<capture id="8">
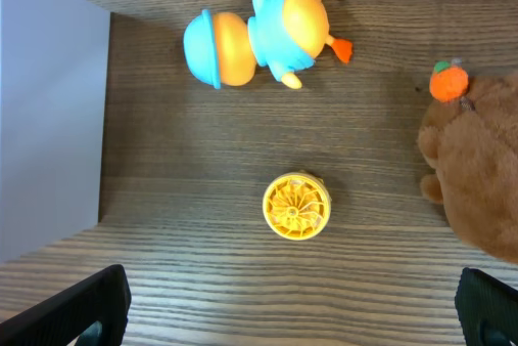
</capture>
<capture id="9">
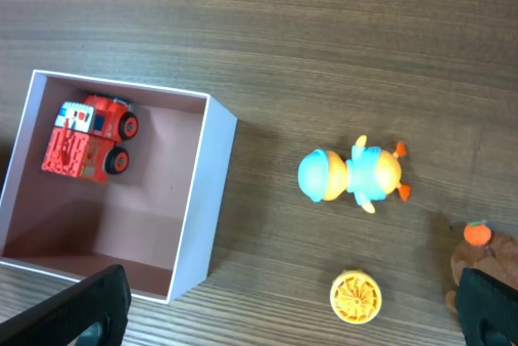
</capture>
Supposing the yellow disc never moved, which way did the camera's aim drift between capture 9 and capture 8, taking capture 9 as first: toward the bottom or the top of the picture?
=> the bottom
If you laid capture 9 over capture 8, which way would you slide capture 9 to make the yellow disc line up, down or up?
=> up
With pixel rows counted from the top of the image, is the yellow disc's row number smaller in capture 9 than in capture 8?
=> no
